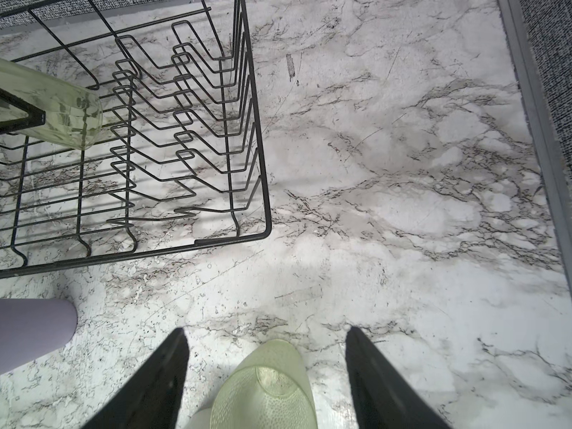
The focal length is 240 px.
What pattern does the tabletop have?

It has a marble pattern, white and grey with darker veins.

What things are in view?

A black wire rack with a pale green cup in it, a purple object, another pale green cup and dark gripper fingers are in view on a marbled surface.

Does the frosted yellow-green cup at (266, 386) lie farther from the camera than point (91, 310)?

No.

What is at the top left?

a black wire dish rack

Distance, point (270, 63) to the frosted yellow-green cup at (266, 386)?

My estimate is 385 mm.

